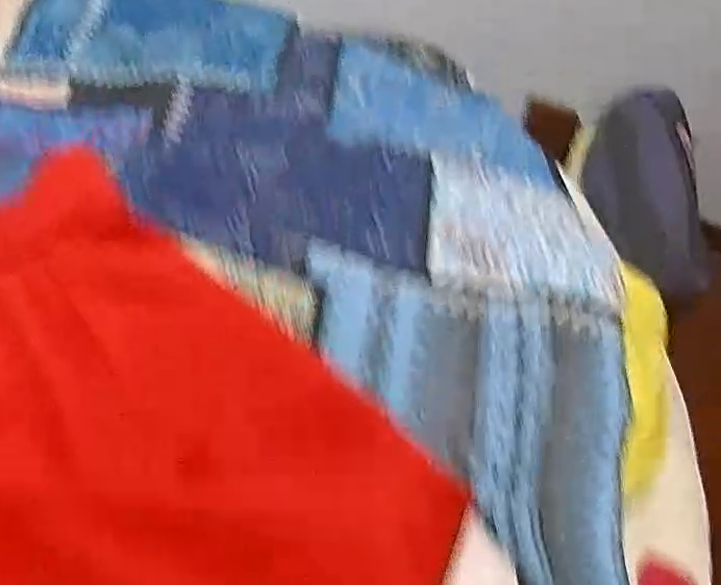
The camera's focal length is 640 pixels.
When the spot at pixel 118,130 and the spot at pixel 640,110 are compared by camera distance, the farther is the spot at pixel 640,110.
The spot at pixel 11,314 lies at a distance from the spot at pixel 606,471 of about 0.299 m.
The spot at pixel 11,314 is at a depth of 0.254 m.
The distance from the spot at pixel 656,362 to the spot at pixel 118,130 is 0.436 m.
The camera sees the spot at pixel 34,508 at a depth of 0.207 m.
